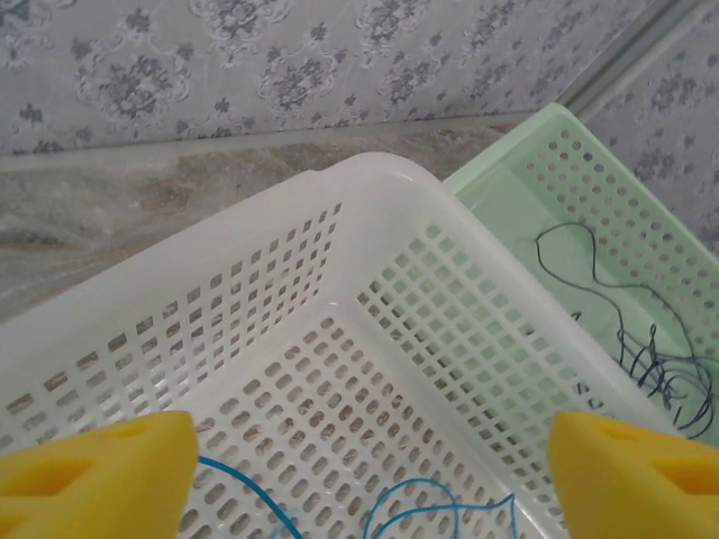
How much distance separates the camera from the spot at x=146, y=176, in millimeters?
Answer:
Around 287mm.
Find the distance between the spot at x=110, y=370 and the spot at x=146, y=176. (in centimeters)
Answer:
Close to 16.9cm.
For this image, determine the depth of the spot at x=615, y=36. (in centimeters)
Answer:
The depth is 51.4cm.
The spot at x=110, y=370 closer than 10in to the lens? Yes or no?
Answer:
Yes
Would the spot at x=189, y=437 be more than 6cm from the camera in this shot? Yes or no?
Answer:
Yes
